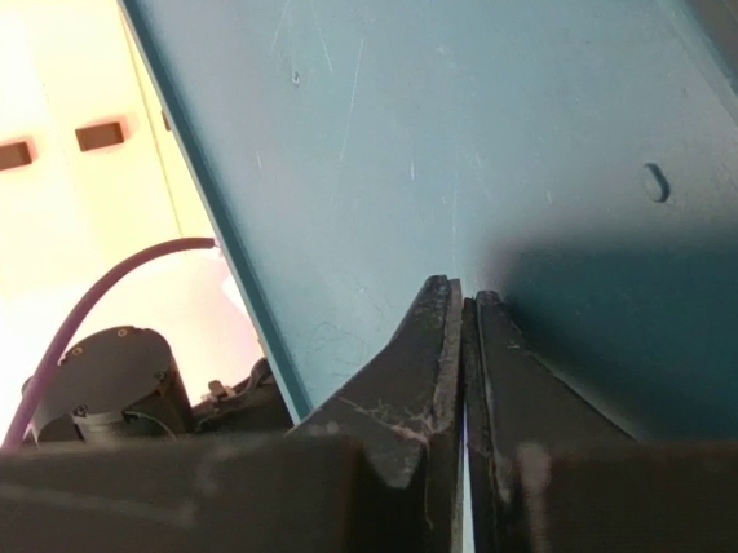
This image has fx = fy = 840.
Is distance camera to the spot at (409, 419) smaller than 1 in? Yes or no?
No
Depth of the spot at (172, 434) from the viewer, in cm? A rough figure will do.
44 cm
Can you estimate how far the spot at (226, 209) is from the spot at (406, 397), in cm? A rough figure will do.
22 cm
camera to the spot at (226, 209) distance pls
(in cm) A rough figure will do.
30 cm
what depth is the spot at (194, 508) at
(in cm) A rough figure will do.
3 cm
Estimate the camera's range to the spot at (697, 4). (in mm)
86 mm
